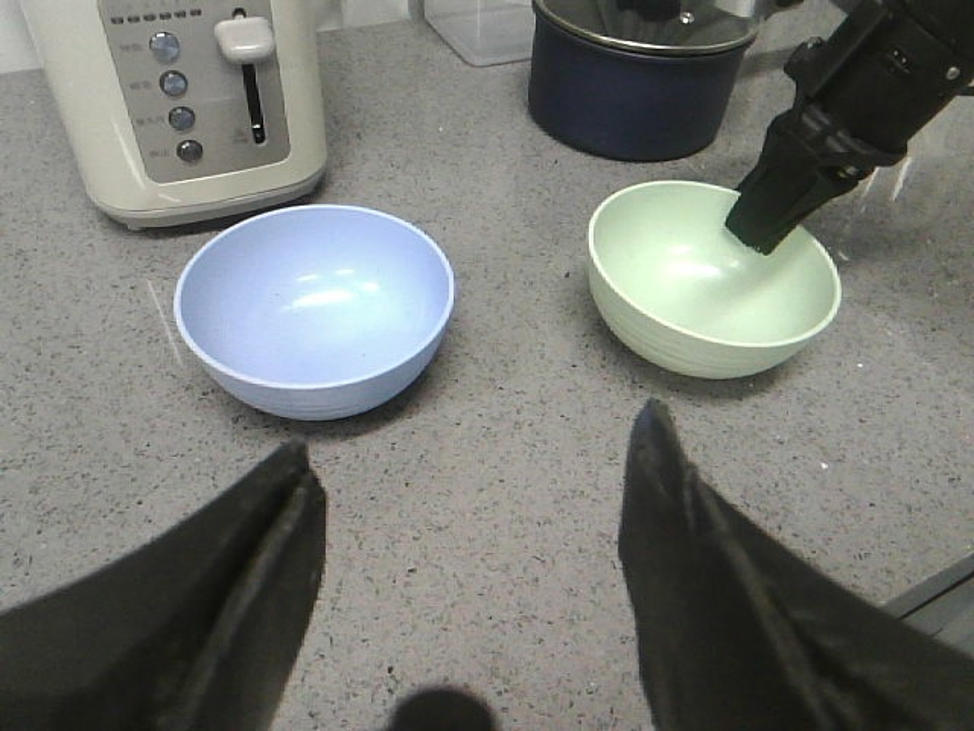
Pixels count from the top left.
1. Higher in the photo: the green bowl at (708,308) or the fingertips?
the green bowl at (708,308)
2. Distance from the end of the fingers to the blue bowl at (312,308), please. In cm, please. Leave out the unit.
32.1
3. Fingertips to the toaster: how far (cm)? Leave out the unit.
37.5
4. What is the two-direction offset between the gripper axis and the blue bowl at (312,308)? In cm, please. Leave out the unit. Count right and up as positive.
(-9.3, -6.1)
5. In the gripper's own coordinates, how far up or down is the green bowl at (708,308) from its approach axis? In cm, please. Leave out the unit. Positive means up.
-7.1
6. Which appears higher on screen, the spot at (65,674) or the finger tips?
the finger tips
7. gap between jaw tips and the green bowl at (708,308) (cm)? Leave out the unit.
36.3
